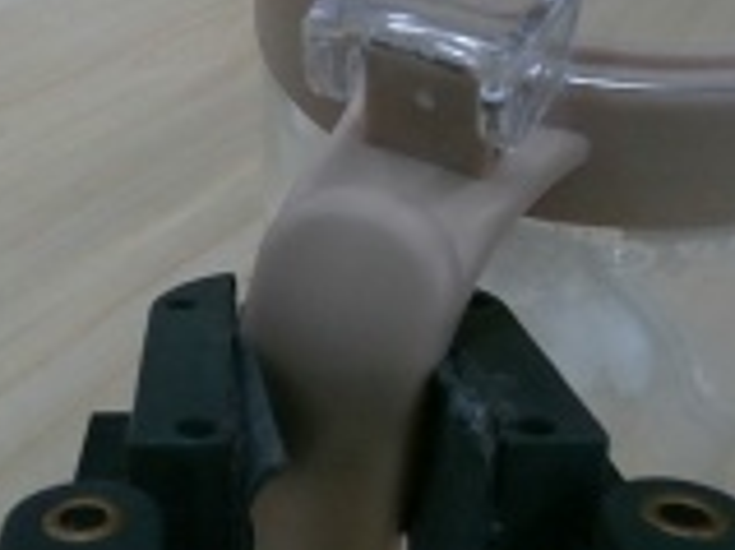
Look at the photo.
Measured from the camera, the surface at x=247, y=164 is 224 mm away.
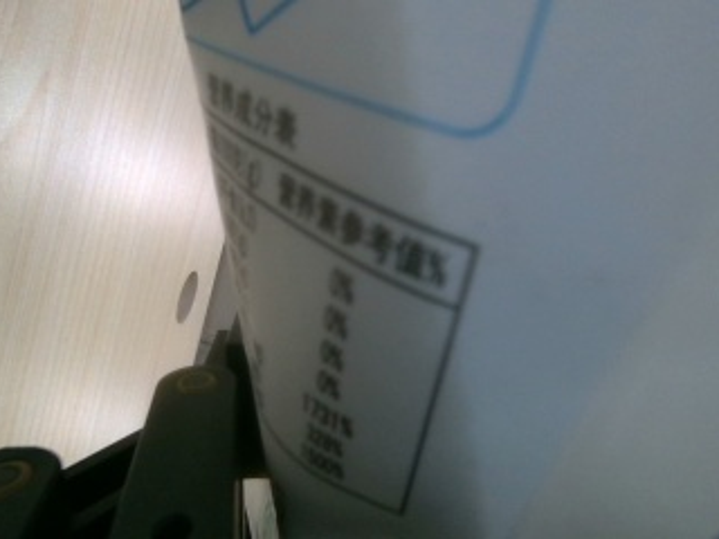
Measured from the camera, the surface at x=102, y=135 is 225 mm away.
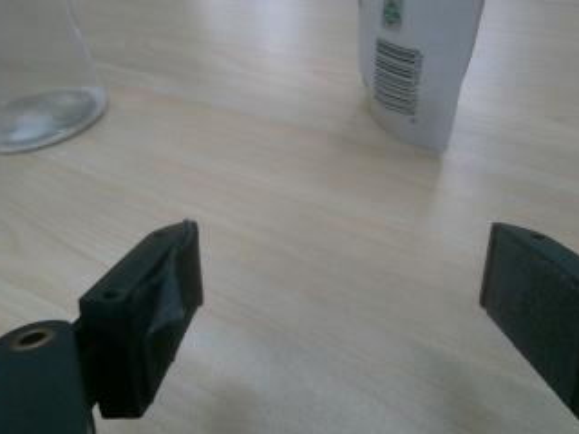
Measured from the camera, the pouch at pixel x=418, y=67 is 168 mm away.
